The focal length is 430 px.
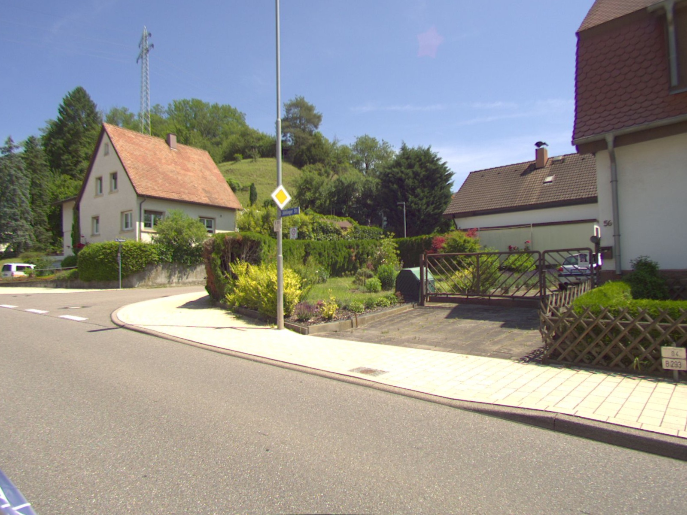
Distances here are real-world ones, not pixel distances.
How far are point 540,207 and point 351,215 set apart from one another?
22.7 meters

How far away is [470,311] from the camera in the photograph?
36.1ft

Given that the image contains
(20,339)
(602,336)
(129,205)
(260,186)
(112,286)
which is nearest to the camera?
(602,336)

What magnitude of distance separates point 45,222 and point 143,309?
4329 centimetres

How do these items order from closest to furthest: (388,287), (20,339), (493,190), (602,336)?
(602,336) < (20,339) < (388,287) < (493,190)

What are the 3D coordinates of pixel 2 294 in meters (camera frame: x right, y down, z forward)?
(-18.61, 1.97, 22.67)

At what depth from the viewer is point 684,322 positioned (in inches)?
197

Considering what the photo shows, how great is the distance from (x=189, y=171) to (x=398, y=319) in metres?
27.6

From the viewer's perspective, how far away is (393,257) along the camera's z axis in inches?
883

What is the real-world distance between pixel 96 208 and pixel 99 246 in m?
7.30

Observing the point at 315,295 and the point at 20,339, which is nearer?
the point at 20,339

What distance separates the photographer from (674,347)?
5.00m

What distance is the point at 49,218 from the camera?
48449mm

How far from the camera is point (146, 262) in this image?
25.5 meters

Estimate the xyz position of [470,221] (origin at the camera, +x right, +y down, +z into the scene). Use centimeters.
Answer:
(862, -239, 2939)

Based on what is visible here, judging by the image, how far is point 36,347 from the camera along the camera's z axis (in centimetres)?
770

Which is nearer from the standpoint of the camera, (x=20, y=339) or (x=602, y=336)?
(x=602, y=336)

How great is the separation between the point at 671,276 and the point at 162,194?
1096 inches

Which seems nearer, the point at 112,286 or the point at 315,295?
the point at 315,295

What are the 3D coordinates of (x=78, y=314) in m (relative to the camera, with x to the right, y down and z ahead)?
(-8.11, 1.71, 12.83)

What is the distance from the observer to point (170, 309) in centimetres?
1353

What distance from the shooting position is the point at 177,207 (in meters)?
30.0

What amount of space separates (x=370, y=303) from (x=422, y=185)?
3159cm
